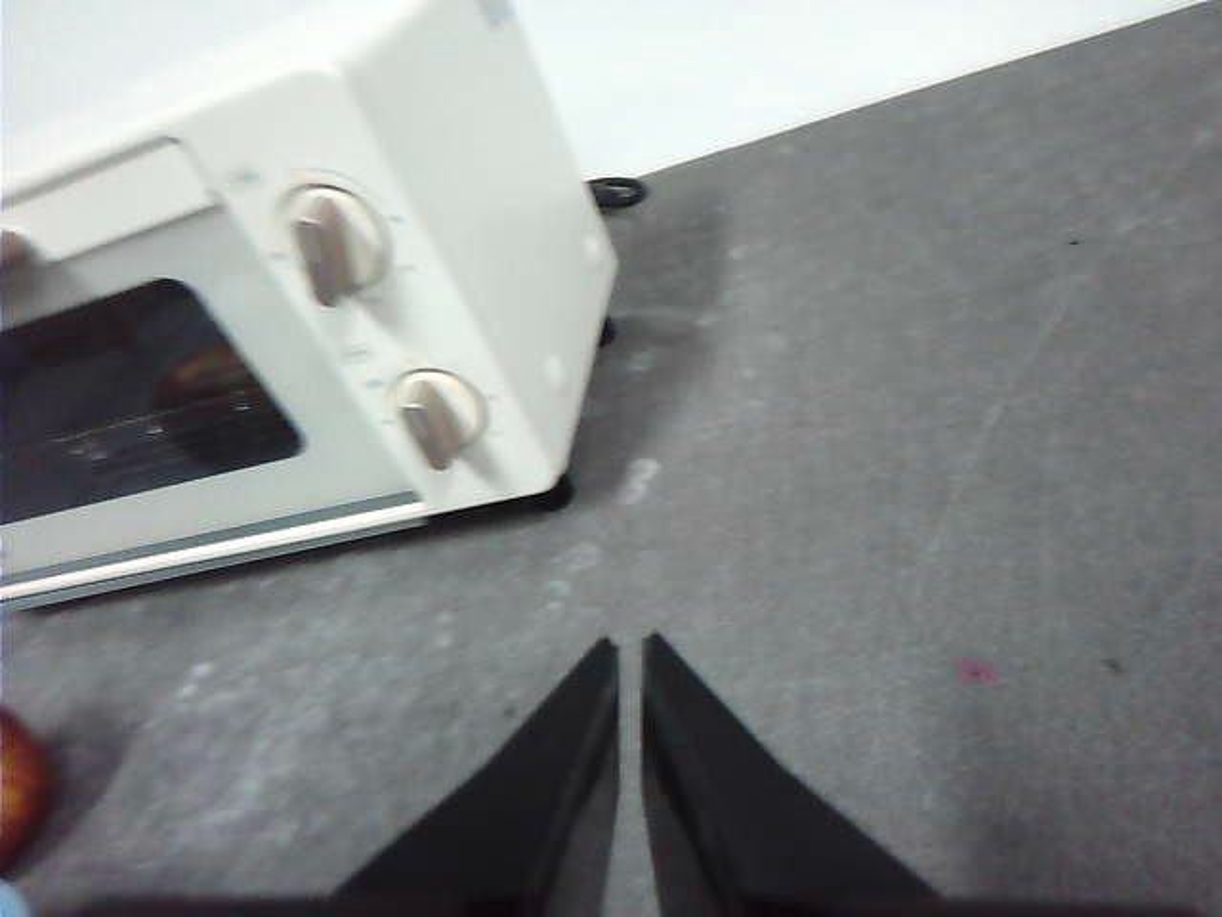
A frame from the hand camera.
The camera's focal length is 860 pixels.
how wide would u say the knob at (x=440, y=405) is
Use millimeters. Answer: Somewhere near 29 millimeters.
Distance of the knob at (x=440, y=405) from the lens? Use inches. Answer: I'd say 13.0 inches.
